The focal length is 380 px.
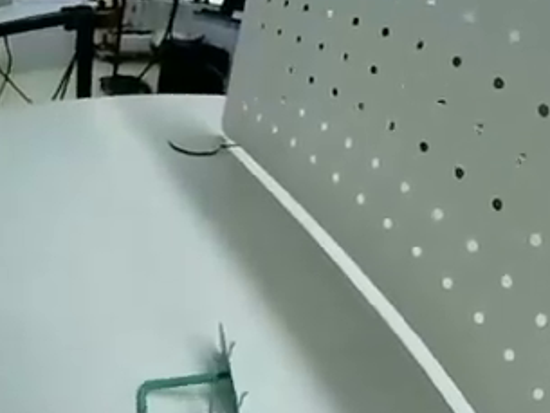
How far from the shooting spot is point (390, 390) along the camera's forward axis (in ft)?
0.58

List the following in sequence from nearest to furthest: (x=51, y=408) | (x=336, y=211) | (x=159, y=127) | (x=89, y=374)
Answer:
(x=51, y=408)
(x=89, y=374)
(x=336, y=211)
(x=159, y=127)

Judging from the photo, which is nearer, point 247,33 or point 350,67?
point 350,67

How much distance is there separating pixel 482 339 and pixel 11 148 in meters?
0.39

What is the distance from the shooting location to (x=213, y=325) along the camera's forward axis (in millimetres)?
183

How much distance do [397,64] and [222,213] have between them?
0.517 feet

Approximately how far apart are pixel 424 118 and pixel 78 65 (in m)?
0.73

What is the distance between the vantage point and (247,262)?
23.3cm

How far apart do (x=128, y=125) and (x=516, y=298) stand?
36.9 centimetres

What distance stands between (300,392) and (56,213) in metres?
0.19

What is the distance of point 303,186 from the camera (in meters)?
0.28

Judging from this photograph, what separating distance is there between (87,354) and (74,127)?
0.919 ft

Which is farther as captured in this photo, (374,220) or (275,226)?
(275,226)

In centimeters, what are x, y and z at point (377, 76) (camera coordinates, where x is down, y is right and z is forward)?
(-8.0, 6.3, 21.6)

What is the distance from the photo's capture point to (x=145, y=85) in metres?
2.99

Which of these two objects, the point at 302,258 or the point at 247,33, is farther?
the point at 247,33

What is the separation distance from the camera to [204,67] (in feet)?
7.50

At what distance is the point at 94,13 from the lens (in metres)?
0.52

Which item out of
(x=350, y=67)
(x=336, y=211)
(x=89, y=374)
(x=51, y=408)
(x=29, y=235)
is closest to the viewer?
(x=51, y=408)

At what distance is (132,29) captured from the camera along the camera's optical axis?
158.89 inches

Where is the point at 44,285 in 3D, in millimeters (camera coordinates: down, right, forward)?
(38, -121, 172)

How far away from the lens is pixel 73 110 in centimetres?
39.0

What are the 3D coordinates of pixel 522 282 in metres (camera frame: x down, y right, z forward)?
(0.027, 0.119, 0.151)
